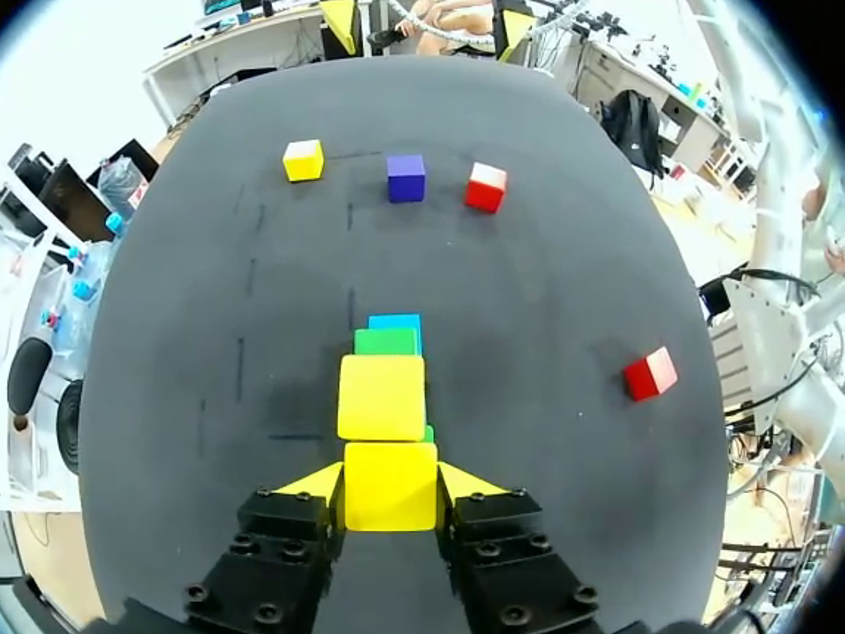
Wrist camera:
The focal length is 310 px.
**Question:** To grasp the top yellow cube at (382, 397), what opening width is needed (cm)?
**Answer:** 3.0

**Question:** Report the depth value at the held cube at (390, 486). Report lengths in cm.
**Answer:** 9.8

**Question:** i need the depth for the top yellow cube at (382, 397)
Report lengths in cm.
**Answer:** 10.6

